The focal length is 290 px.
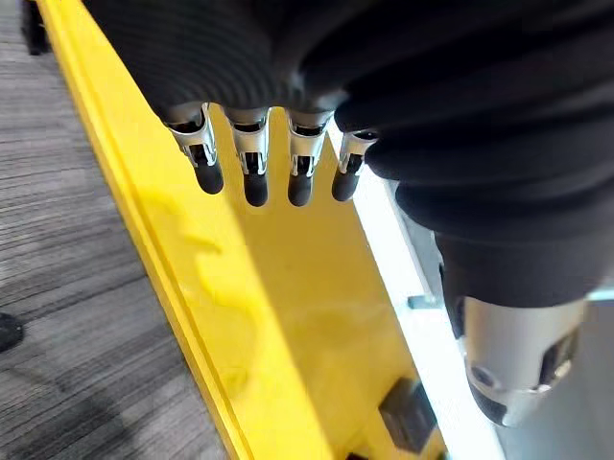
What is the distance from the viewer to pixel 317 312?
510mm

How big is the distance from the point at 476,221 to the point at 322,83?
0.144ft

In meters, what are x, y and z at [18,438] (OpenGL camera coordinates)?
(-0.430, -0.293, -0.415)

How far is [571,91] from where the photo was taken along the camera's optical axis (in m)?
0.040

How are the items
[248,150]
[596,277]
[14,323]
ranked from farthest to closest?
[14,323] → [248,150] → [596,277]

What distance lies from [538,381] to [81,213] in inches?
25.74

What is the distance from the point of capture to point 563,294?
0.209 ft

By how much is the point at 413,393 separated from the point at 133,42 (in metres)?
0.687

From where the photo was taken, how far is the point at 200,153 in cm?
13.0

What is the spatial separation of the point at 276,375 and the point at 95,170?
498 mm

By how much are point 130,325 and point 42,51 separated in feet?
1.731

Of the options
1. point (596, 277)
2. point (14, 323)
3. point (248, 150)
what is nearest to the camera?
point (596, 277)

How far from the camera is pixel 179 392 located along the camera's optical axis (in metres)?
0.550

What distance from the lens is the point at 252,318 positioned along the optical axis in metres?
0.440

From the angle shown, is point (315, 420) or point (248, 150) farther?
point (315, 420)

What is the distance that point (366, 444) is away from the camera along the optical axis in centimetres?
51.6

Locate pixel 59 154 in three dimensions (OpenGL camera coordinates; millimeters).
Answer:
(-452, 149, -521)

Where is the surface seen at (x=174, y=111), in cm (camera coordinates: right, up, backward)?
(-4.2, 3.9, -8.9)

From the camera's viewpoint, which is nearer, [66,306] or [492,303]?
[492,303]

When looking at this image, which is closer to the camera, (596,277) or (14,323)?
(596,277)

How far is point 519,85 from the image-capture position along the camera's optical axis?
4.3cm

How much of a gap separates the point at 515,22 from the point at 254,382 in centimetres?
46.5

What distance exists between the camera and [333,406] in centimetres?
48.9
